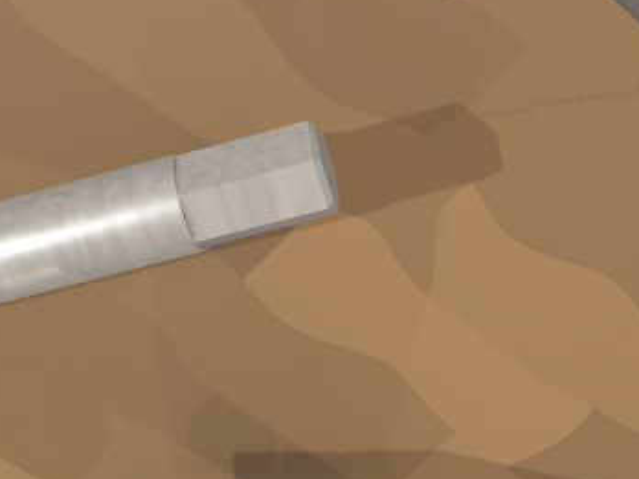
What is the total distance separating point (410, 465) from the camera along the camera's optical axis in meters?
0.095

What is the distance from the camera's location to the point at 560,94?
3.07 inches

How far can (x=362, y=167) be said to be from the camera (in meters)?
0.081

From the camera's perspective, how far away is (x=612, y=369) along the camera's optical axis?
0.292ft

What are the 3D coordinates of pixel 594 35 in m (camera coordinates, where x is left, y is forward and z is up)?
(-0.022, 0.076, 0.016)

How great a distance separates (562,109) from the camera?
0.079 meters

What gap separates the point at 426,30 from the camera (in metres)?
0.076

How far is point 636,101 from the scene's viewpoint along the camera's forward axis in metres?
0.078

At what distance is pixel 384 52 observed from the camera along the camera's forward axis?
0.077m

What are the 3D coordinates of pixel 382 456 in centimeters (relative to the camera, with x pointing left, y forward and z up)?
(-0.6, 9.4, -2.2)

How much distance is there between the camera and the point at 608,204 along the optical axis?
0.269 feet
